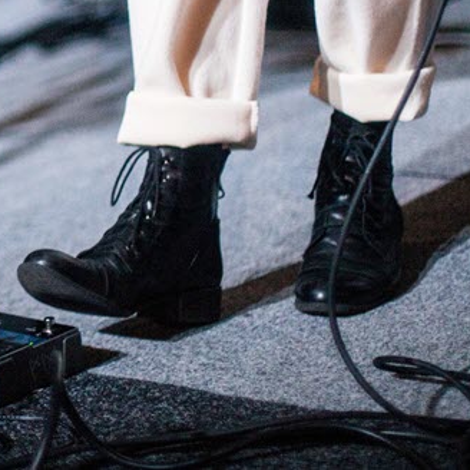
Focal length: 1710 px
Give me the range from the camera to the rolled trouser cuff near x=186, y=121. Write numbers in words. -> Two hundred nine centimetres.
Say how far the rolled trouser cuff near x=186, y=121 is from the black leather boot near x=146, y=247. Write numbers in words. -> Sixteen centimetres.
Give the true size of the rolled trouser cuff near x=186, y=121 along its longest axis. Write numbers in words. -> Sixteen centimetres.
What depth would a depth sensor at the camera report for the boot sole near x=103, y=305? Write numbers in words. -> Two hundred five centimetres.
